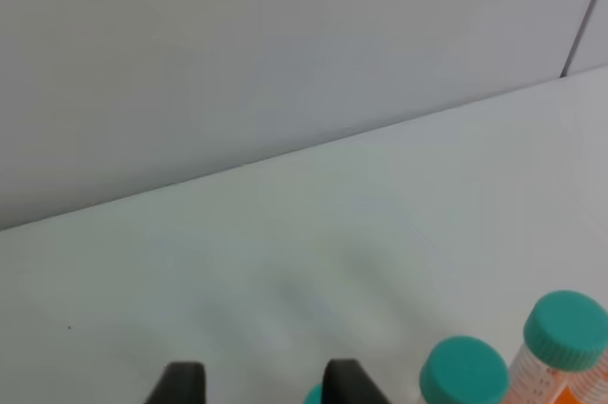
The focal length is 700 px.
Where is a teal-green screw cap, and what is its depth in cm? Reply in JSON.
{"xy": [566, 329], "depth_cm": 18.6}
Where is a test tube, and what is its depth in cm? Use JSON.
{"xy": [463, 378], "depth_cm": 17.5}
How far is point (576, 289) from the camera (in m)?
0.34
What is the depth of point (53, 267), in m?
0.34
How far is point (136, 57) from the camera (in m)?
0.32
